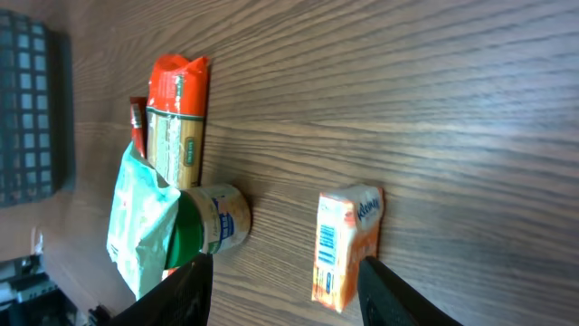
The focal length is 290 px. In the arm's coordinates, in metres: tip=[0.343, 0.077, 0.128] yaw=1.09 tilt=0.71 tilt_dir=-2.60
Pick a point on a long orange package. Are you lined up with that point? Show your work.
Long orange package: pixel (350, 208)
Going straight down, the gripper lands at: (403, 200)
Gap right in the picture: about -0.017 m
Gap up in the picture: about 0.001 m
Picture right, in the arm's axes = (cos(yaw), sin(yaw)) = (cos(1.09), sin(1.09)) = (0.462, 0.887)
Picture up, in the arm's axes = (-sin(yaw), cos(yaw)) = (-0.887, 0.462)
Move = gap right * picture right + gap up * picture up = -0.017 * (0.462, 0.887) + 0.001 * (-0.887, 0.462) = (-0.009, -0.015) m
New position = tip + move = (0.343, 0.077) + (-0.009, -0.015) = (0.334, 0.062) m
Distance to move = sqrt((-0.009)^2 + (-0.015)^2) = 0.017 m
Lined up (within 0.02 m)? 0.017 < 0.02, so yes
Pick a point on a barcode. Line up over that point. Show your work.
Barcode: pixel (327, 253)
Going straight down, the gripper lands at: (403, 200)
Gap right in the picture: about -0.031 m
Gap up in the picture: about -0.029 m
Picture right, in the arm's axes = (cos(yaw), sin(yaw)) = (cos(1.09), sin(1.09)) = (0.462, 0.887)
Picture up, in the arm's axes = (-sin(yaw), cos(yaw)) = (-0.887, 0.462)
Move = gap right * picture right + gap up * picture up = -0.031 * (0.462, 0.887) + (-0.029) * (-0.887, 0.462) = (0.011, -0.041) m
New position = tip + move = (0.343, 0.077) + (0.011, -0.041) = (0.354, 0.036) m
Distance to move = sqrt(0.011^2 + (-0.041)^2) = 0.042 m
Lined up to begin with (within 0.02 m)? 0.042 >= 0.02, so no
